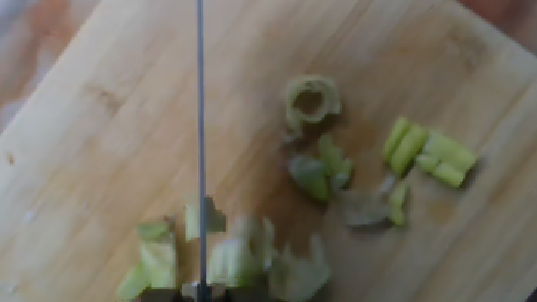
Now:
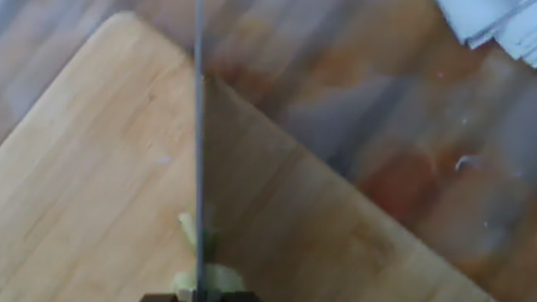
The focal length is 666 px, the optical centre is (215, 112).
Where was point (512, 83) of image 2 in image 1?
out of view
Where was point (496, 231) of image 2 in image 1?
out of view
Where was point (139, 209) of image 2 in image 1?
[246, 23]
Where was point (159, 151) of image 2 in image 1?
out of view
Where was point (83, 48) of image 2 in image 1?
out of view
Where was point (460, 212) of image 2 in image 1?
out of view
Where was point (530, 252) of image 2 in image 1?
out of view
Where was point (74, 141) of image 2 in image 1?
out of view
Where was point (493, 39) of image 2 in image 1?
out of view
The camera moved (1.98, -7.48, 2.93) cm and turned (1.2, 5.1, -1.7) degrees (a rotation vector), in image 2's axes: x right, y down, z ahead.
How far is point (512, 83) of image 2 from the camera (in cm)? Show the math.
Same point in image 1: out of view, so can't triangulate
Estimated depth ≈ 29.5 cm
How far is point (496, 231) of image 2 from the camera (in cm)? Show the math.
Same point in image 1: out of view, so can't triangulate
Estimated depth ≈ 29.2 cm
